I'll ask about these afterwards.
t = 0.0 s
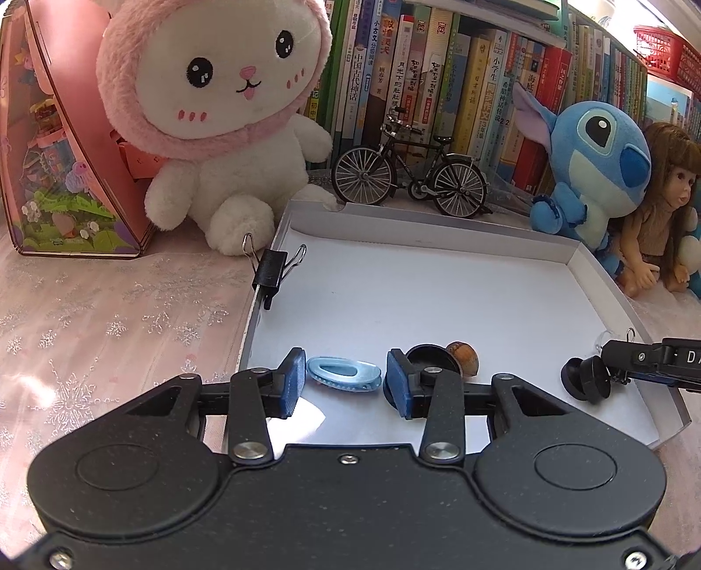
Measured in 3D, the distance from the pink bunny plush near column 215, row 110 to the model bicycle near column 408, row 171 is 23.1 cm.
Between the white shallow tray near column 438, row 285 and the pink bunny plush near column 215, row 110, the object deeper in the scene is the white shallow tray.
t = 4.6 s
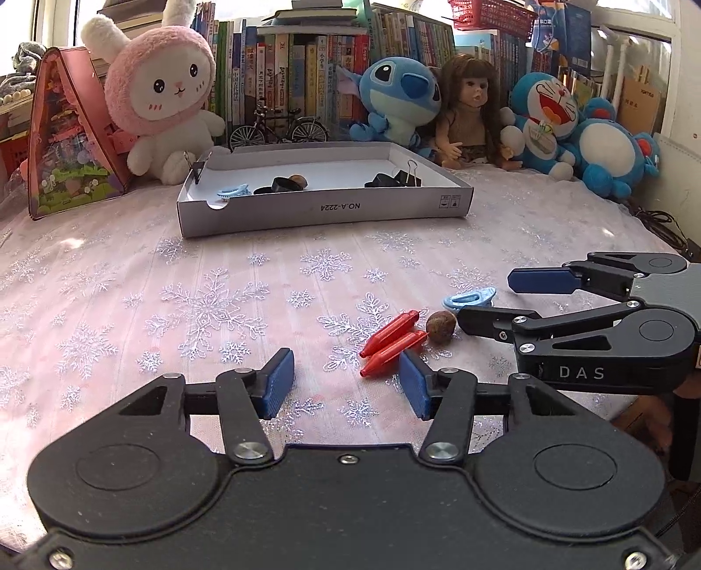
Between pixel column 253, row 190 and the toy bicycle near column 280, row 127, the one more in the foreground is pixel column 253, row 190.
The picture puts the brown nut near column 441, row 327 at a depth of 18.5 cm.
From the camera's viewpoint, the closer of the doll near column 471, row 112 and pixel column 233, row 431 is pixel column 233, row 431.
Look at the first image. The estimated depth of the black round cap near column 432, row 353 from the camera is 17.3 cm.
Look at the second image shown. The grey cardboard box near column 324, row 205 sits 29.2 cm from the camera.
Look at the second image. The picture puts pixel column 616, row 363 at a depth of 8.8 cm.
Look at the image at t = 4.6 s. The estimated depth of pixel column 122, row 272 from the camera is 22.3 cm.
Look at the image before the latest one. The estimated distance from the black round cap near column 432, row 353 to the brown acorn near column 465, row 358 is 2.1 cm.
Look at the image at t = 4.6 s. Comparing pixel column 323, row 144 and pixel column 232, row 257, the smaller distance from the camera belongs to pixel column 232, row 257.
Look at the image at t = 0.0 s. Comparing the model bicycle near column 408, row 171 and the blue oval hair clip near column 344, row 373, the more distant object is the model bicycle.
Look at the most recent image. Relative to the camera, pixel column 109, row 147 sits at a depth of 34.4 cm.
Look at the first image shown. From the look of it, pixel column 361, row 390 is 16.3 cm from the camera.
